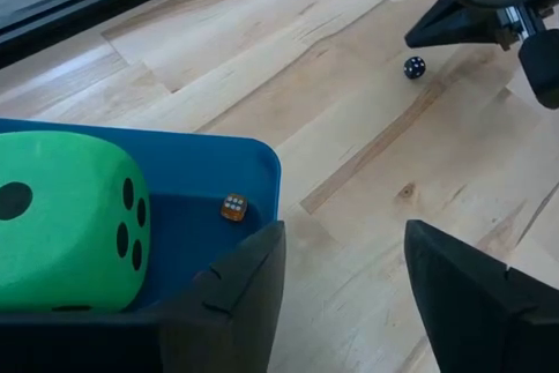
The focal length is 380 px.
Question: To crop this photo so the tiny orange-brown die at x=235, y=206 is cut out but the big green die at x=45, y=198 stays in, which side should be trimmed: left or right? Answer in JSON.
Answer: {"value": "right"}

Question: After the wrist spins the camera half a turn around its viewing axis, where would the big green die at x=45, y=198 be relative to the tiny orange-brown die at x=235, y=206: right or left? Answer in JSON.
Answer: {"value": "right"}

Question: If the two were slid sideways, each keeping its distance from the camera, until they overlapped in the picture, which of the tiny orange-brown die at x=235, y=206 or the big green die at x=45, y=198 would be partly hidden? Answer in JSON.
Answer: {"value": "the tiny orange-brown die"}

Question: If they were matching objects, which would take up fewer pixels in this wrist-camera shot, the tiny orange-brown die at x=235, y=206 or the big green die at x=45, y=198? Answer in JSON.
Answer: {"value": "the tiny orange-brown die"}

